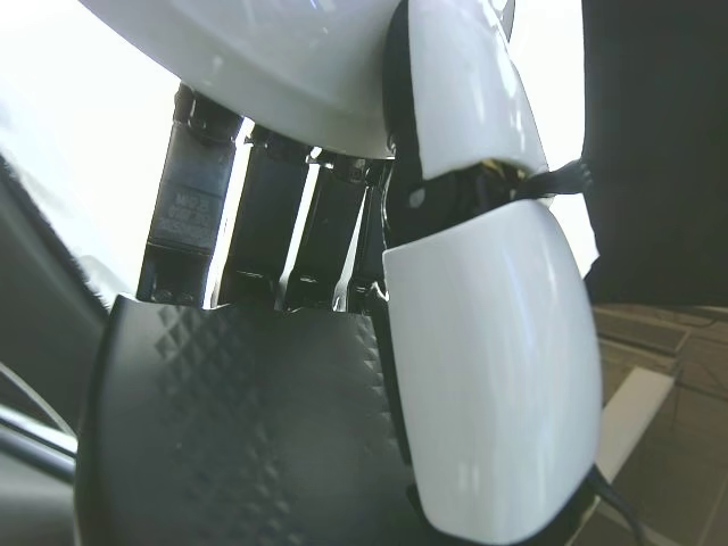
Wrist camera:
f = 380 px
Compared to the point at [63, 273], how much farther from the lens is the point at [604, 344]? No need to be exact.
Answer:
by 2494 mm
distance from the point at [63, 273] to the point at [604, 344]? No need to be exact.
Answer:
They're about 3328 mm apart.
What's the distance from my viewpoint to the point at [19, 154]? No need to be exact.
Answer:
365 mm.
